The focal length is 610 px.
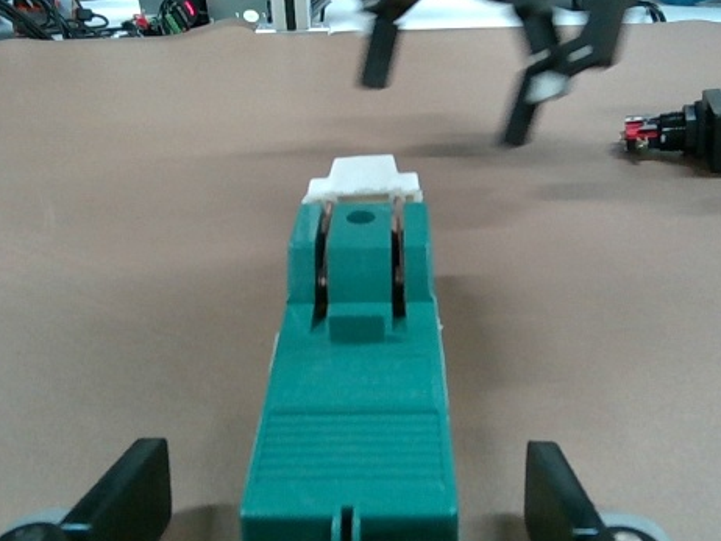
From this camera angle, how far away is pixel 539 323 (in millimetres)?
212

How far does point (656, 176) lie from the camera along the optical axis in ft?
1.03

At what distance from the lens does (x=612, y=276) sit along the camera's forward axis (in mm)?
236

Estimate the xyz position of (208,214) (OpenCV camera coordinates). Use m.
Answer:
(-0.073, -0.027, 0.293)

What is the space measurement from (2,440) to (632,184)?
29.1 cm

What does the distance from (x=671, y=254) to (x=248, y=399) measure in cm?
18.1

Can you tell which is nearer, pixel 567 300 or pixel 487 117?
pixel 567 300

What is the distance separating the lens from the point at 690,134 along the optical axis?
0.32m

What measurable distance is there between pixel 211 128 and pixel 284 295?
0.681 feet

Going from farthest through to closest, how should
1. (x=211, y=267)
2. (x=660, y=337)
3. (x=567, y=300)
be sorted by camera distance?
(x=211, y=267)
(x=567, y=300)
(x=660, y=337)

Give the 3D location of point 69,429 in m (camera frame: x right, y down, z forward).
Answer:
(-0.084, 0.046, 0.180)

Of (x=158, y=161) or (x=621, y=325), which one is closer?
(x=621, y=325)

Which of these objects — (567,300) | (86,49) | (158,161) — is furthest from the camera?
(86,49)

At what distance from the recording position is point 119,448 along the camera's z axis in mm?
173

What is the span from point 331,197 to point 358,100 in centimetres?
26.3

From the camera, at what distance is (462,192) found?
0.30 meters

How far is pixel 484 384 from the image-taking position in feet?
0.62

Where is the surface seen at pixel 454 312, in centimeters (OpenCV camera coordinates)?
(3.4, 1.5, 22.0)

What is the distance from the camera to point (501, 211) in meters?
0.29

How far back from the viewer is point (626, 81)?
1.533ft

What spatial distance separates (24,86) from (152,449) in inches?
18.44

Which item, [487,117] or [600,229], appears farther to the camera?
[487,117]
